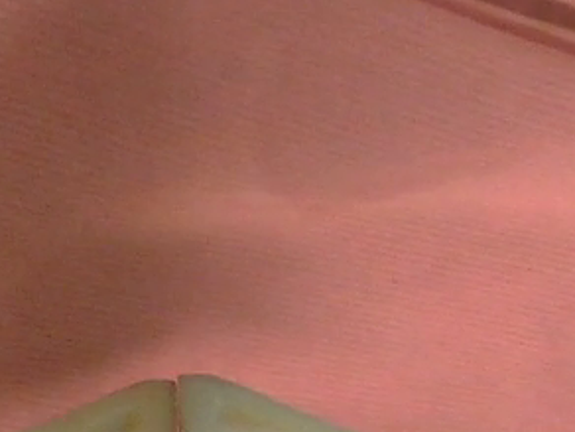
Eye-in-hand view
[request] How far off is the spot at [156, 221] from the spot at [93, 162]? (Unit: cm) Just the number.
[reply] 1.2
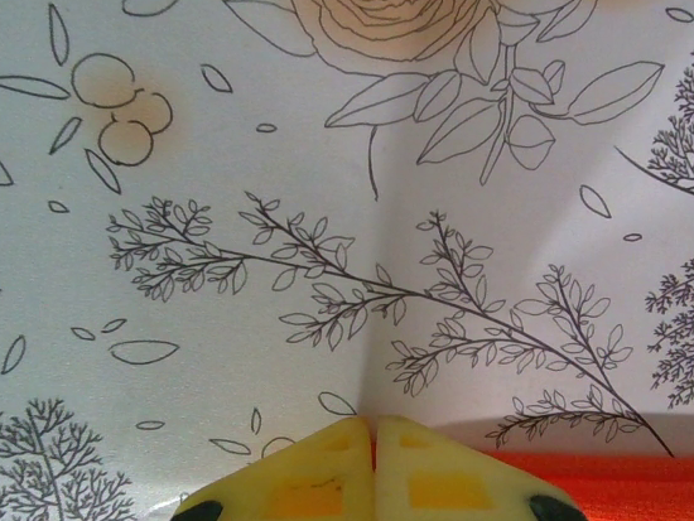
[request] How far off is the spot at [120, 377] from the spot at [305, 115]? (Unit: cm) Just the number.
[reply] 5.6
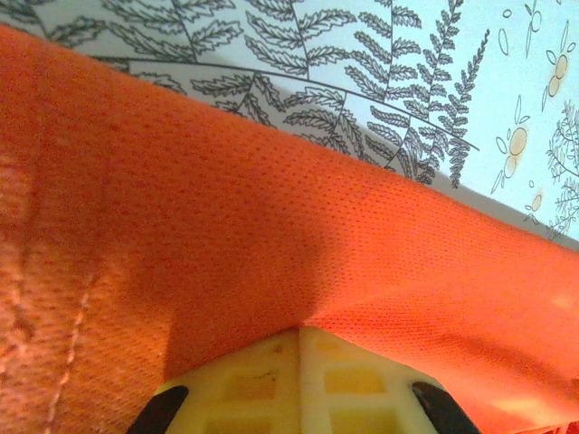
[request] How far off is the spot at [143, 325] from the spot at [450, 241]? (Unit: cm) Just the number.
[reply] 9.3
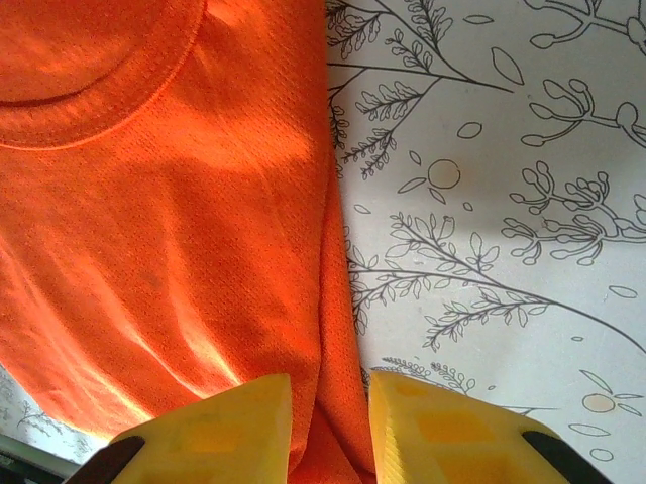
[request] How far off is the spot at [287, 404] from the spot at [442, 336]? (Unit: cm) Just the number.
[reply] 7.1
